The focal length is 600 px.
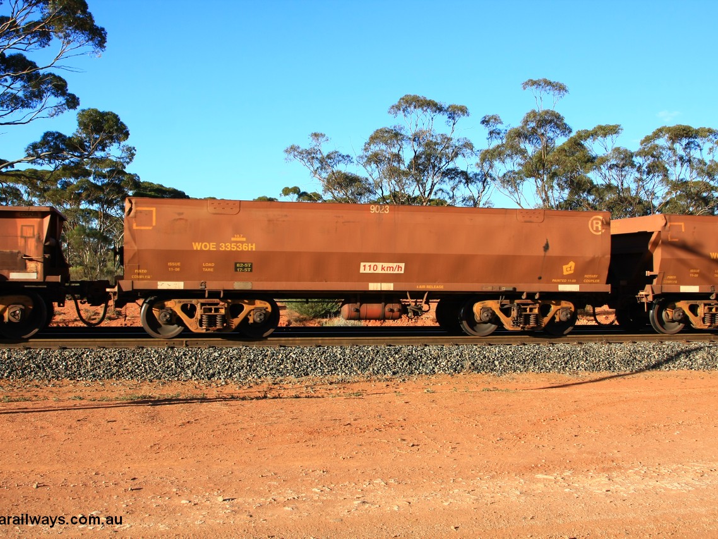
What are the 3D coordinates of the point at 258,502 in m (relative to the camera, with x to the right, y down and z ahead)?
(-0.77, 1.78, 4.53)

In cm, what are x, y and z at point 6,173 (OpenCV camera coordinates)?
(-2349, -640, 3912)

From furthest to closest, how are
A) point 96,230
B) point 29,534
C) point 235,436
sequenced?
point 96,230 > point 235,436 > point 29,534

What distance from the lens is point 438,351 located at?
11060 mm

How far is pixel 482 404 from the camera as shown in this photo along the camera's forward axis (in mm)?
8103

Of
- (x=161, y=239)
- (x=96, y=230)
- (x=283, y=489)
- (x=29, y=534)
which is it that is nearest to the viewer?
(x=29, y=534)

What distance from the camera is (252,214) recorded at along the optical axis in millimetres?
11876

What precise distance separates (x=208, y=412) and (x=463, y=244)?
6.93 metres

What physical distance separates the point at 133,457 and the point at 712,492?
5033 mm

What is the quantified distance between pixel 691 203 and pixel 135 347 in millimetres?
36050

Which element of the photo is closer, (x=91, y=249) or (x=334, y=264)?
(x=334, y=264)

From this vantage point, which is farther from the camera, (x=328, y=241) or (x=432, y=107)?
(x=432, y=107)

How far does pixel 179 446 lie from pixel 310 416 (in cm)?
182

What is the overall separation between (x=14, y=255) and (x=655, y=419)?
10843 millimetres

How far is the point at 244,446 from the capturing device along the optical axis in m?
6.02

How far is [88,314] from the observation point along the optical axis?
22.1 metres

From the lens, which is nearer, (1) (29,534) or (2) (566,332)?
(1) (29,534)

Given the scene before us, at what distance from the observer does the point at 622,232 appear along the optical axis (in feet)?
48.5

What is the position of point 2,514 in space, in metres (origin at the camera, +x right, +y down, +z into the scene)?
(-2.54, 1.74, 4.17)

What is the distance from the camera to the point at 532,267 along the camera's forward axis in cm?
1288

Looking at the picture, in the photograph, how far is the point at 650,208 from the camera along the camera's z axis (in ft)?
122

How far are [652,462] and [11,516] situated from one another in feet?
17.8

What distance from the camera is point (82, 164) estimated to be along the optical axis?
32.5 meters
